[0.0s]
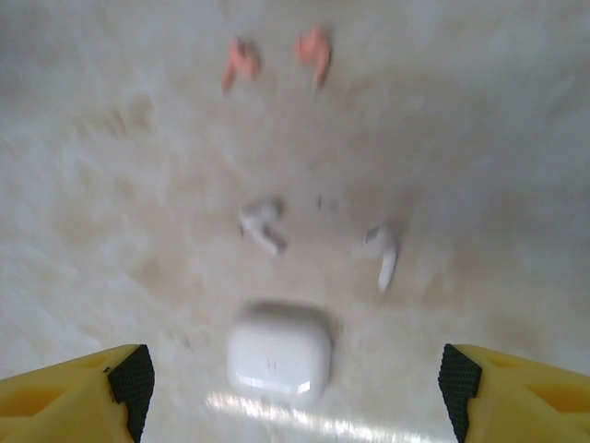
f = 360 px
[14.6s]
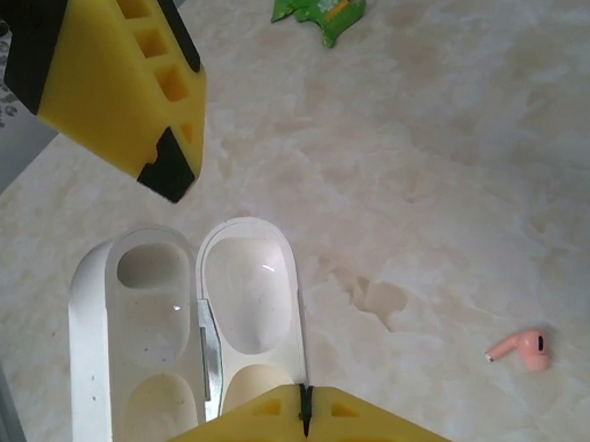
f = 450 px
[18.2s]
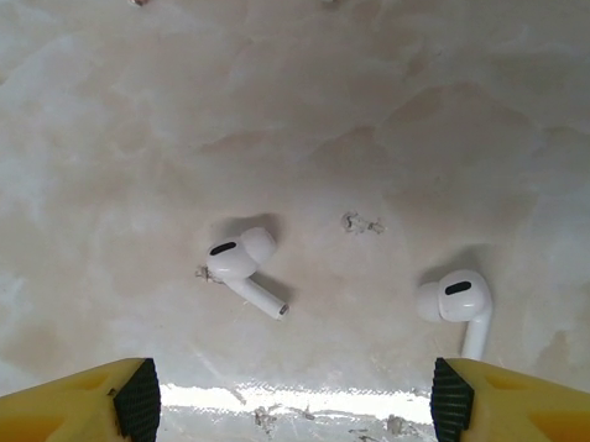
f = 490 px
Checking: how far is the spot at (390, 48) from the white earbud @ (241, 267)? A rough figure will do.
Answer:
3 in
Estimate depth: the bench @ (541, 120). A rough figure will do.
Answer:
6 in
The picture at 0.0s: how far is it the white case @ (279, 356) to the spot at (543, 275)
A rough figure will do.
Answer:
5 in
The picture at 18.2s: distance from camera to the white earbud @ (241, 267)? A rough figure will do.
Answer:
6 in
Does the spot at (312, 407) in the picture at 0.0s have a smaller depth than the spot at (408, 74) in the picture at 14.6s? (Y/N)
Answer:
Y
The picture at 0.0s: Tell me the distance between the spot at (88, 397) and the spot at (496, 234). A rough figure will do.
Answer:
7 in
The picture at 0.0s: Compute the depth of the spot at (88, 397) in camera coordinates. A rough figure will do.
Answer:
3 in
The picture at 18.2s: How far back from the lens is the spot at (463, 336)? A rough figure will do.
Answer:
6 in
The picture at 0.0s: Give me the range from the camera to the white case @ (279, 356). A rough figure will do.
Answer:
8 in
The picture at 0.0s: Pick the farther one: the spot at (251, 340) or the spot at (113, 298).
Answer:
the spot at (113, 298)
